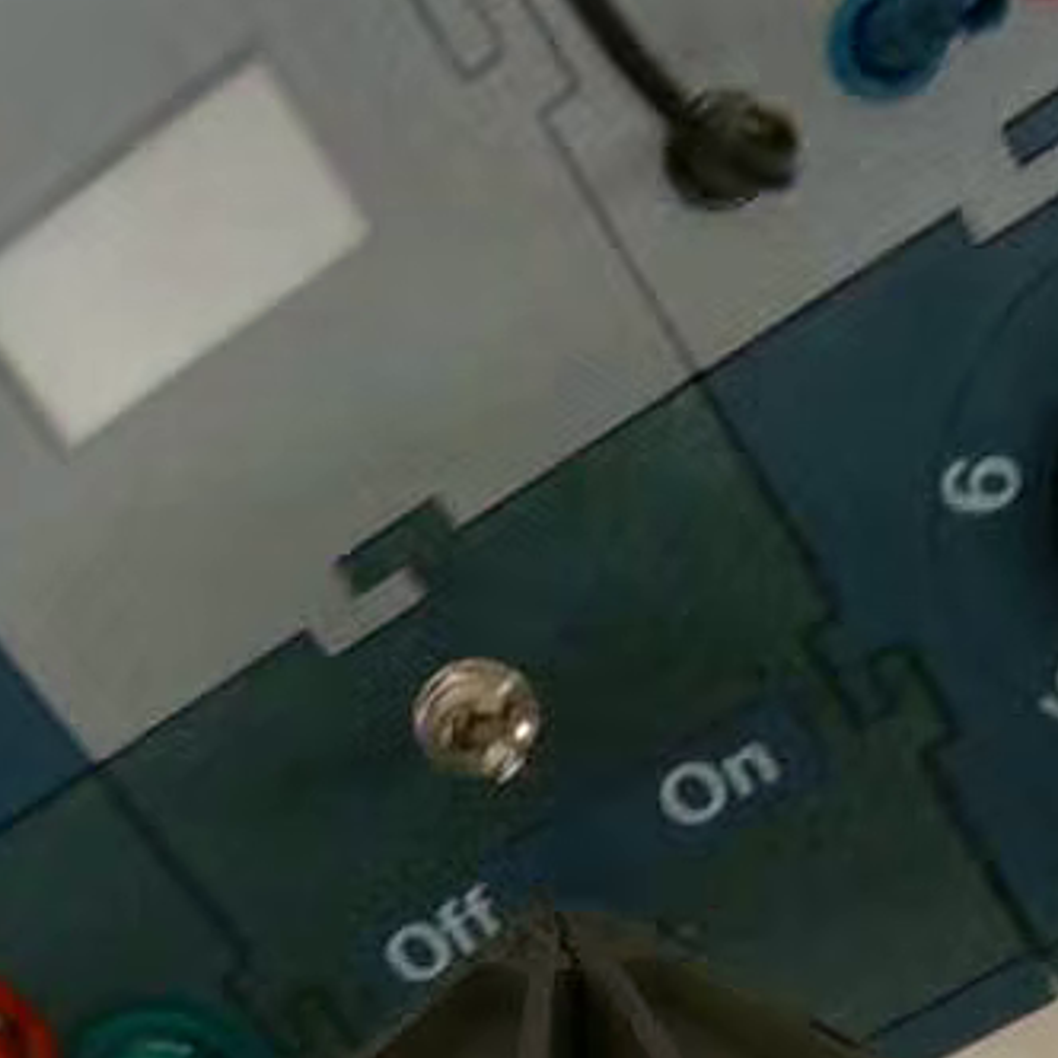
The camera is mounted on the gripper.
The top switch is at a depth of 0.196 m.
The breadth of the top switch is about 0.018 m.
